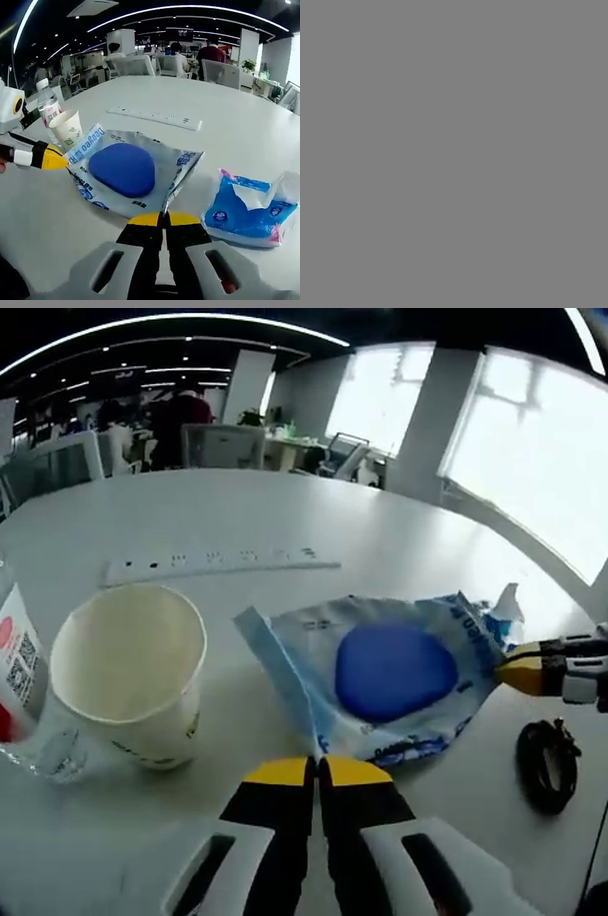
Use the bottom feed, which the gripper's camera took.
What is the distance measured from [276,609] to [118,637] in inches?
6.06

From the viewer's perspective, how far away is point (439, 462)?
84.80 inches

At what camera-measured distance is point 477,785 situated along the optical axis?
0.454ft

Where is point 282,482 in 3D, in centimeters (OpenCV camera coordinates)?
(-5.7, -31.5, 59.9)

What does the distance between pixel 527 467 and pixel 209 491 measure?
238.5 cm

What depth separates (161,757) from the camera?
11.3cm

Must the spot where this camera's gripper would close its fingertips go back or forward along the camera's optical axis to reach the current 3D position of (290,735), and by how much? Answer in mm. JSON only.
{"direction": "forward", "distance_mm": 42}

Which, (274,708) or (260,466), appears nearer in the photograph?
(274,708)

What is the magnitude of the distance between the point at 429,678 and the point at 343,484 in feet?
2.121

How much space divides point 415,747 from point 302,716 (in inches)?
2.77

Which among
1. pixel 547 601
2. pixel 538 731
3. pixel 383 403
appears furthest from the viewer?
pixel 383 403

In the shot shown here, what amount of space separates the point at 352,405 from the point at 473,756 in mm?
4338

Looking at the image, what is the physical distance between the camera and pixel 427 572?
1.189ft

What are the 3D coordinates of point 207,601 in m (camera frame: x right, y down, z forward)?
(-0.094, -0.011, 0.248)

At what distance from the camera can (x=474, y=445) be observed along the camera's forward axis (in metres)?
1.800

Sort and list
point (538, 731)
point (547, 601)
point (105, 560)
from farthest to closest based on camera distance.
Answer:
point (547, 601) > point (105, 560) > point (538, 731)

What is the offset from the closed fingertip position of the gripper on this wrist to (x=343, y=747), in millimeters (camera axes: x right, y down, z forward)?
(9, 13, 6)

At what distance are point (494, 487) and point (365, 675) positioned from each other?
255.3cm

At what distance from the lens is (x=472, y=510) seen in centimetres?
194.8

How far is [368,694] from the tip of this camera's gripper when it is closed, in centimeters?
4.1

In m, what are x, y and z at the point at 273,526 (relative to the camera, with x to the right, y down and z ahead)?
(-0.049, -0.129, 0.390)

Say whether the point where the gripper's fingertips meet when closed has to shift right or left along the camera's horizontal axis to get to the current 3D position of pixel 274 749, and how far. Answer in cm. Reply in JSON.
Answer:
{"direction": "left", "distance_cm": 3.1}

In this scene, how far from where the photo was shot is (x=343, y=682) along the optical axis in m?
0.151

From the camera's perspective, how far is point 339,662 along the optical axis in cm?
16.1

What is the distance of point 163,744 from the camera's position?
105mm

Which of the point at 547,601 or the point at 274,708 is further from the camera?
the point at 547,601

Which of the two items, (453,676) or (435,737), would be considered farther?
(453,676)
